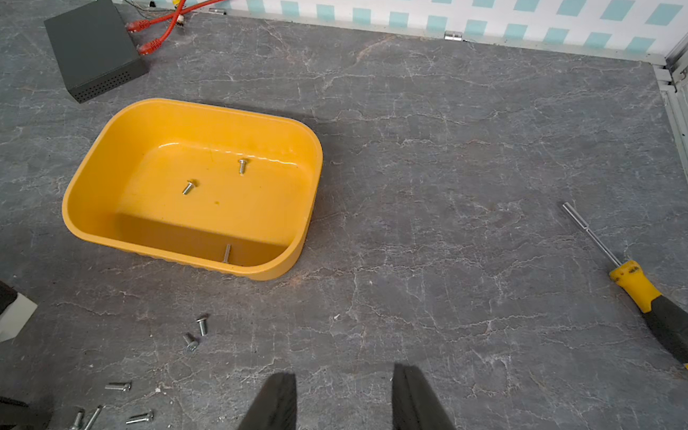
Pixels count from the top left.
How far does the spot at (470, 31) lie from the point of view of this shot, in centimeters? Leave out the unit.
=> 57
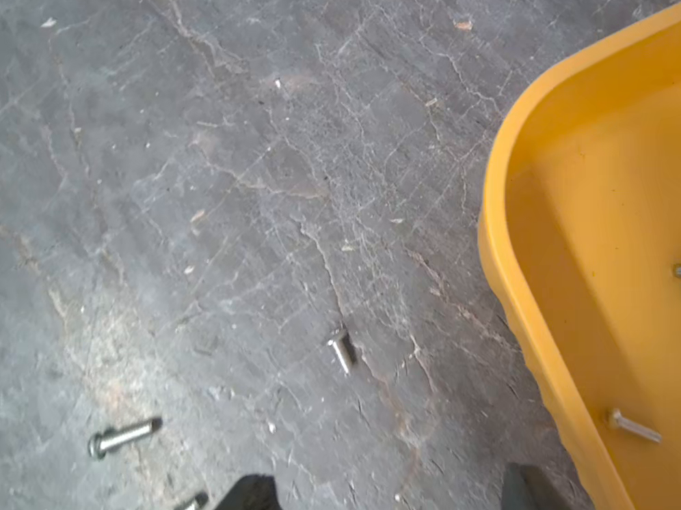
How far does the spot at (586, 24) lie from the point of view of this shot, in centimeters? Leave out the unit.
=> 21
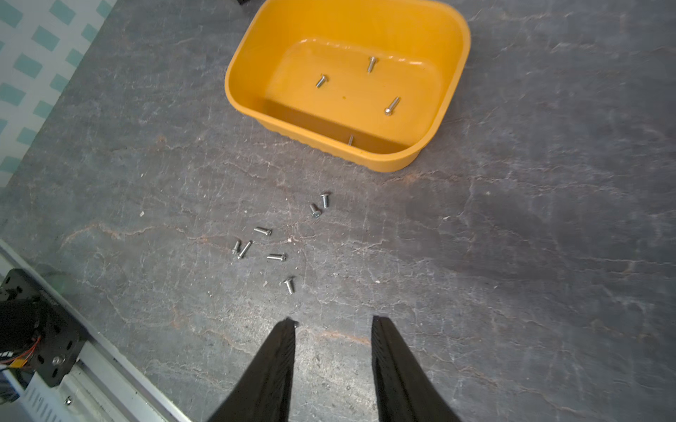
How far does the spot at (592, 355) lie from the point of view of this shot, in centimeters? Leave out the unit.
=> 20
